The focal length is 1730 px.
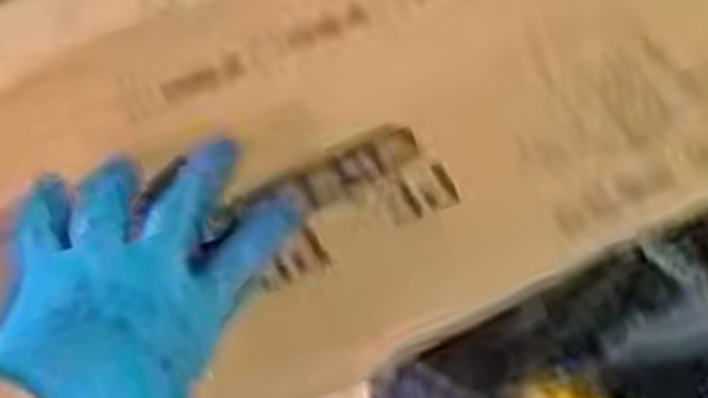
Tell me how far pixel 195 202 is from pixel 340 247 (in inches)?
2.51

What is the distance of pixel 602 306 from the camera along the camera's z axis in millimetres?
754

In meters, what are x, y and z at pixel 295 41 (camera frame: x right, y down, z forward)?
(-0.026, -0.071, 0.782)

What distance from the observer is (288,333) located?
2.390 feet

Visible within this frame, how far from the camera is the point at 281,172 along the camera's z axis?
2.471 ft

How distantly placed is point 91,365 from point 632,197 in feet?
0.76

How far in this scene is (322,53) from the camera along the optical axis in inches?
30.61

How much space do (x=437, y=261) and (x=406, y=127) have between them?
0.209ft

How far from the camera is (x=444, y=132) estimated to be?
2.459ft

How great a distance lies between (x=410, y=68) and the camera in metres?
0.77

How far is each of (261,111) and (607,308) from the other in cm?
17.5

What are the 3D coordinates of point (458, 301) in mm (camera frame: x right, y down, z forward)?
(44, 43, 725)

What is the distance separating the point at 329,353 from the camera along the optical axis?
0.73 meters

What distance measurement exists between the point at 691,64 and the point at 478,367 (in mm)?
165

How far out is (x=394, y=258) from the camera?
728 mm

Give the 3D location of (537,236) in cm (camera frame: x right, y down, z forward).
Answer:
(7.7, 1.6, 72.4)

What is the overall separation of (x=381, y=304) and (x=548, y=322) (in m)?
0.08

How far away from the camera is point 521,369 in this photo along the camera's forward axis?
0.77 m
